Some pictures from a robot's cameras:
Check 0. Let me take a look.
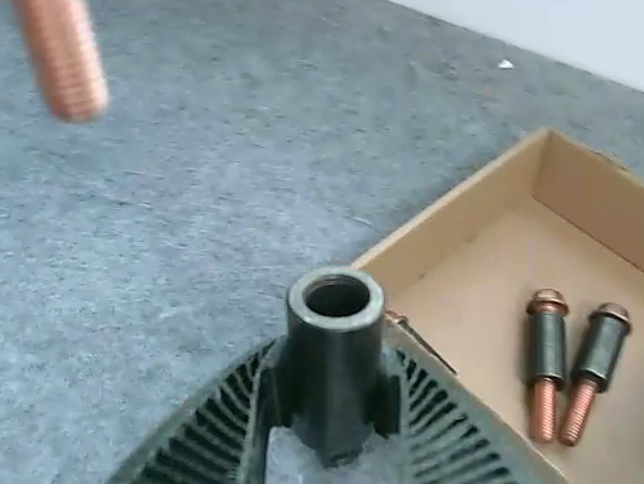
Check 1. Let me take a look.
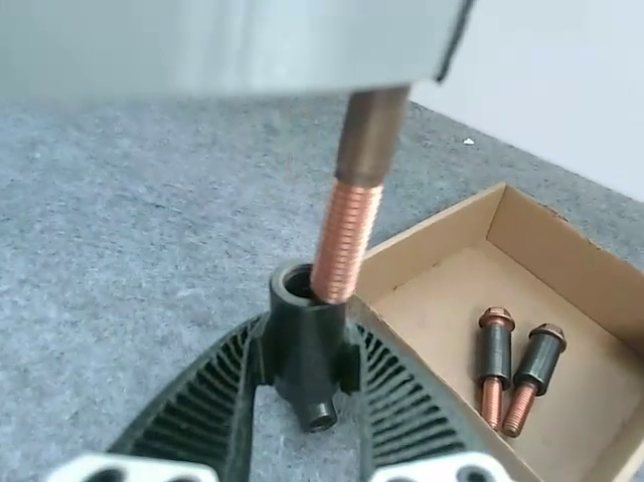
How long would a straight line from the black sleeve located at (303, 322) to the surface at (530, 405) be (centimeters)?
19.2 centimeters
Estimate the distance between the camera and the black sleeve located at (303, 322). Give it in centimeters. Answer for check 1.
10.4 centimeters
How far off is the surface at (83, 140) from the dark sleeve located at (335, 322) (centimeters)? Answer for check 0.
32.9 centimeters
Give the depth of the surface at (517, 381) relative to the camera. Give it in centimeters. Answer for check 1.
25.3 centimeters
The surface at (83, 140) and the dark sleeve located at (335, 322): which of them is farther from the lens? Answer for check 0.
the surface at (83, 140)
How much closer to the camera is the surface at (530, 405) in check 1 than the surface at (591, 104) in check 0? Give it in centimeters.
15.9 centimeters
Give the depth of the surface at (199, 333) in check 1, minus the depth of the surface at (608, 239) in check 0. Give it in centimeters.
-5.0 centimeters
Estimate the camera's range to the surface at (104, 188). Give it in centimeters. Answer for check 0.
35.3 centimeters
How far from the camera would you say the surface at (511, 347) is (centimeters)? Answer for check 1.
27.9 centimeters
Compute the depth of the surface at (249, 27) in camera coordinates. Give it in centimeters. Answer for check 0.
47.0 centimeters
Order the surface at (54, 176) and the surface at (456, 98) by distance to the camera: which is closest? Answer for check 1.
the surface at (54, 176)
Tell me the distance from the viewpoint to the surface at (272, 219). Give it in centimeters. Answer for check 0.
33.5 centimeters
